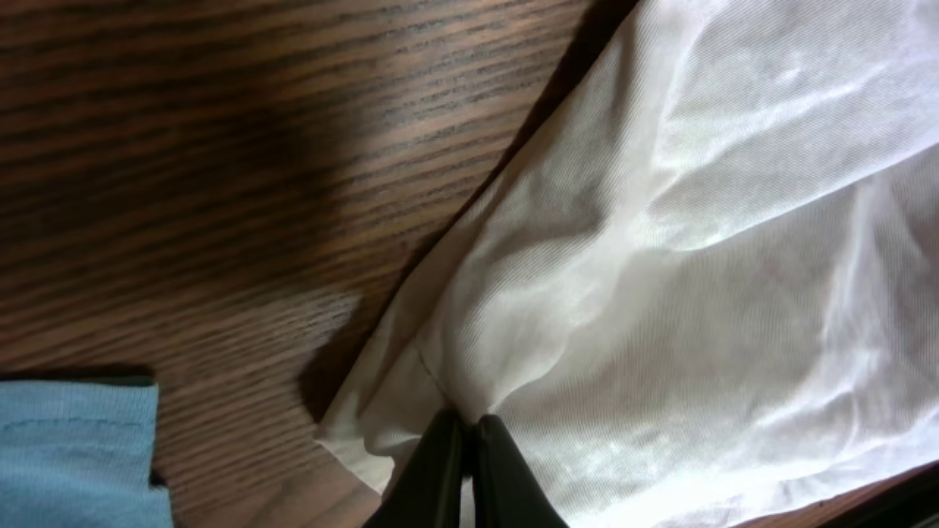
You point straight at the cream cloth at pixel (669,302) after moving 56 mm right and 5 mm up.
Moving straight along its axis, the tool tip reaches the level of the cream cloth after 43 mm.
